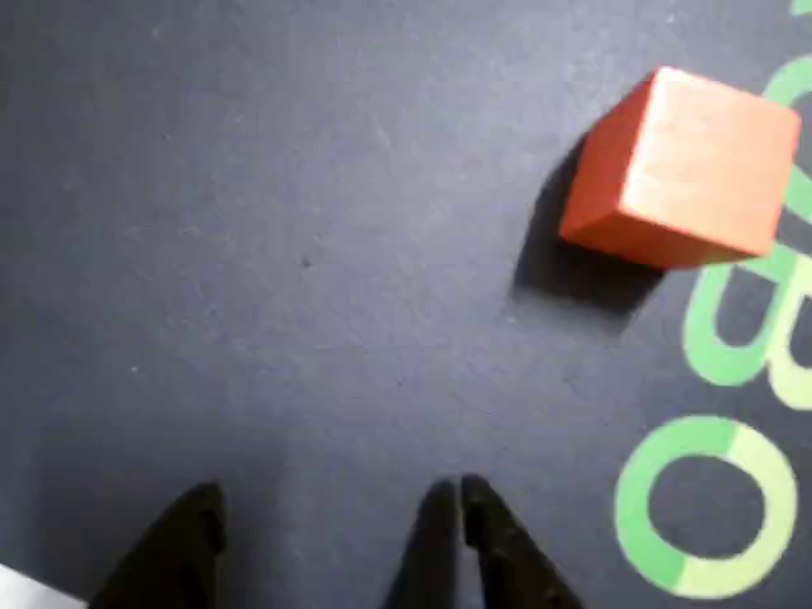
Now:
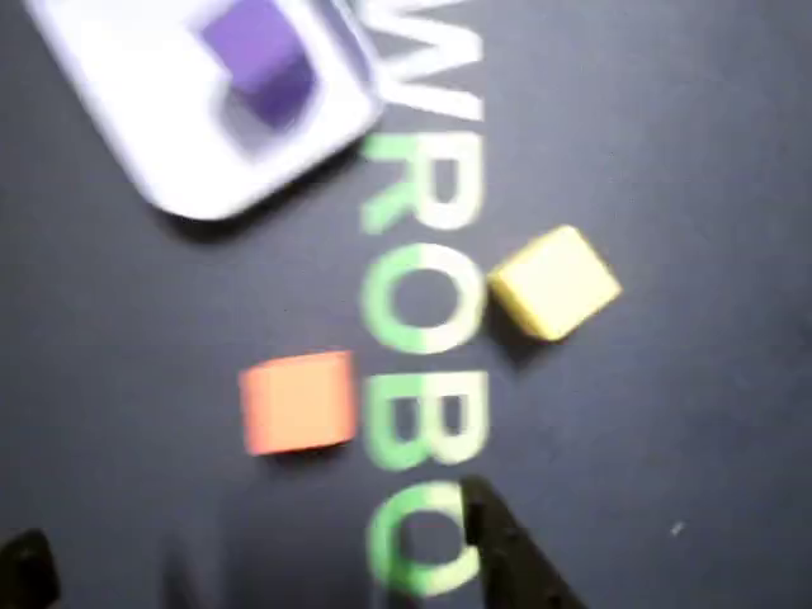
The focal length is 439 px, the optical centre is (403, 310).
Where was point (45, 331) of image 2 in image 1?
[273, 40]
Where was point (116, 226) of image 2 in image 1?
out of view
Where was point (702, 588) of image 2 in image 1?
out of view
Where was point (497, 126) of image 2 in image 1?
out of view
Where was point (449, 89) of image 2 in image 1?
out of view
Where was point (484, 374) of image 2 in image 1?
out of view
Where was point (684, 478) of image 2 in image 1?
out of view
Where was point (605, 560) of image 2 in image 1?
out of view
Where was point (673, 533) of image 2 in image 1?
out of view
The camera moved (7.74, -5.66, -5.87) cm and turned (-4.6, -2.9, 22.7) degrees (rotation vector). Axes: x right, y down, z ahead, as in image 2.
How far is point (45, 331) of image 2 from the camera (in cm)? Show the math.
Same point in image 1: (273, 40)
Lens distortion: small
Corrected for the turn = (273, 40) rotated by (4.6, 2.9, -22.7) degrees = (188, 66)
Shift in y = 66 − 331 = -265 px
Pixels from centre = 66 − 310 = -244 px
Depth = (focal length × move down − pixels from centre × move ahead) ÷ shift = (439 × (-5.66) − (-244) × (-5.87)) ÷ (-265) = (-2484.74 − 1432.28) ÷ (-265) = -3917.02 ÷ (-265) = 14.8 cm
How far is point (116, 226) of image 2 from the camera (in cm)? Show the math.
Same point in image 1: out of view, so can't triangulate
Estimated depth ≈ 15.1 cm
